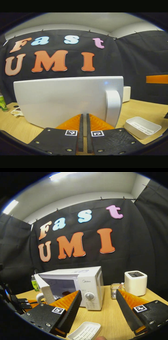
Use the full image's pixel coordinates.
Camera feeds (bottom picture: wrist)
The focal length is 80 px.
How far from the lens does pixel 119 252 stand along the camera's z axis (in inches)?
26.33

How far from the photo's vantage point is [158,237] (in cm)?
43.7

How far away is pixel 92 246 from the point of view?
75.2 cm

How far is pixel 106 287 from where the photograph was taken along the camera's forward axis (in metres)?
0.601

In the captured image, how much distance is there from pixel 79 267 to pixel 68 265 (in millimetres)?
138

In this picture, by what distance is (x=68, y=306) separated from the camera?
8.7 cm

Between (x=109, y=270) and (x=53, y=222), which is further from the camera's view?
(x=53, y=222)

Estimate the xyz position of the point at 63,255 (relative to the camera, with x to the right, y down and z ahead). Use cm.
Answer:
(-24.3, -0.8, 84.6)

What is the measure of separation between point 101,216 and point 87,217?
175 millimetres

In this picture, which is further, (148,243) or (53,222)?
(53,222)

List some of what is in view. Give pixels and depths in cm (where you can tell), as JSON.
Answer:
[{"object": "white toaster", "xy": [135, 282], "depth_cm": 31.2}, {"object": "white microwave", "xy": [87, 284], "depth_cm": 29.6}, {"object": "glass holder", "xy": [115, 289]}, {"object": "white ridged tray", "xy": [85, 331]}]

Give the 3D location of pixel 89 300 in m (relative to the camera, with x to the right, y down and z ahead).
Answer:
(0.016, 0.237, 0.290)

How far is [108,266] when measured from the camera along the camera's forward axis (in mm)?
696

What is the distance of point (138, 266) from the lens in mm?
598

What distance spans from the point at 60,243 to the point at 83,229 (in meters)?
0.338

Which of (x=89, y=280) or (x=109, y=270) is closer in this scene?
(x=89, y=280)

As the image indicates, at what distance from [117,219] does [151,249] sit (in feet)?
1.780

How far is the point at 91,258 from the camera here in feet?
2.455
